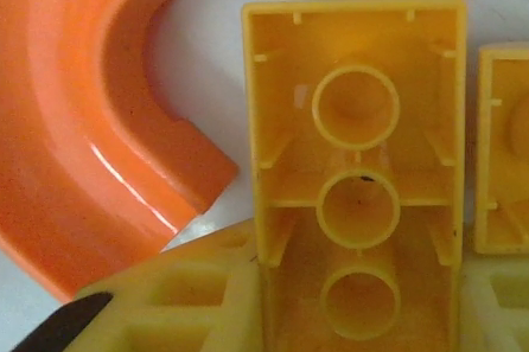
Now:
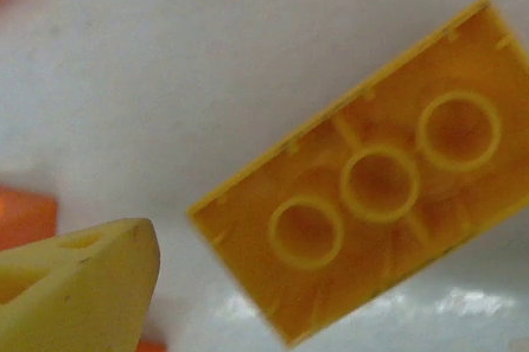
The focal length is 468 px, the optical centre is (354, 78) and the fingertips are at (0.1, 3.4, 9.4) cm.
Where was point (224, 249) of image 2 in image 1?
[494, 116]
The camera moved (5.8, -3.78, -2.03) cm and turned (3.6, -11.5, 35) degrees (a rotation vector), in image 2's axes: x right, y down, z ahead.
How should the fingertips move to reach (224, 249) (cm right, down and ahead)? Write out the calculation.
In image 1: (494, 116)
Lens distortion: small
Without the rotation = (494, 116) rotated by (-3.6, 11.5, -35) degrees = (604, 24)
Disparity in x = 604 - 224 = 380 px
Pixels from centre = 604 - 354 = 250 px
Depth = (focal length * move right - pixels from centre * move ahead) / disparity = (468 * 5.8 - 250 * (-2.03)) / 380 = (2714.4 - (-507.5)) / 380 = 3221.9 / 380 = 8.5 cm
Right of the camera = (x - centre x) * depth / focal length = (224 - 354) * 8.5 / 468 = -2.4 cm
Down from the camera = (y - centre y) * depth / focal length = (249 - 78) * 8.5 / 468 = 3.1 cm
Offset = (right, down, depth) - fingertips = (-2.4, 3.1, 8.5) - (0.1, 3.4, 9.4) = (-2.5, -0.3, -0.9) cm
Would closing now pinch that exact spot? maybe
